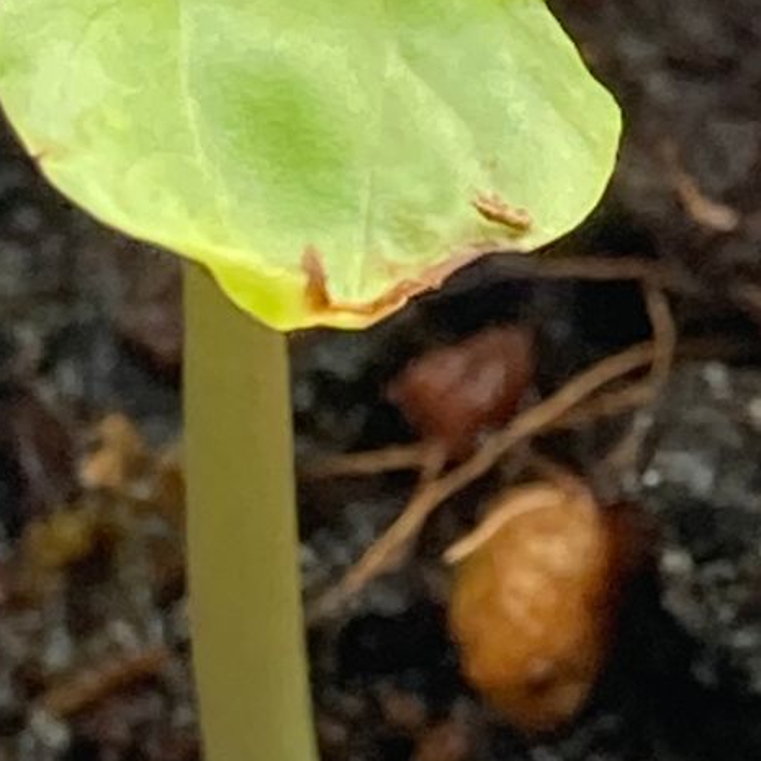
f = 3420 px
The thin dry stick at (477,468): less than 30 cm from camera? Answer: Yes.
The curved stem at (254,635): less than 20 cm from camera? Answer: Yes.
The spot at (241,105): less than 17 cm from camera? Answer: Yes.
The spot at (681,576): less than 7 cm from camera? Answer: No.
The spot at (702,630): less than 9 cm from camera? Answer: No.
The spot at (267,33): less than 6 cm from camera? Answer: No.
